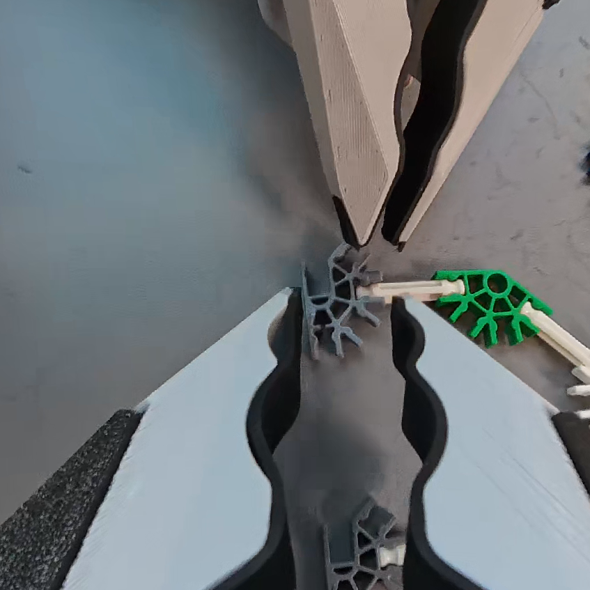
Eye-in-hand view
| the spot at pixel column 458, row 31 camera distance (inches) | 5.2 |
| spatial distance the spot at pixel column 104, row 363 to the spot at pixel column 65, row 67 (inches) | 3.7 |
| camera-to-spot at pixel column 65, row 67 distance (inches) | 7.5 |
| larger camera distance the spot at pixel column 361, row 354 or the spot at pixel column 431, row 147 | spot at pixel column 361, row 354 |
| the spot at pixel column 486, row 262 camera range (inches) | 6.9 |
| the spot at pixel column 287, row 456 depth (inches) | 6.2 |
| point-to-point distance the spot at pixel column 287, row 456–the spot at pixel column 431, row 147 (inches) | 3.6 |
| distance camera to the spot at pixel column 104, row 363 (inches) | 6.5 |
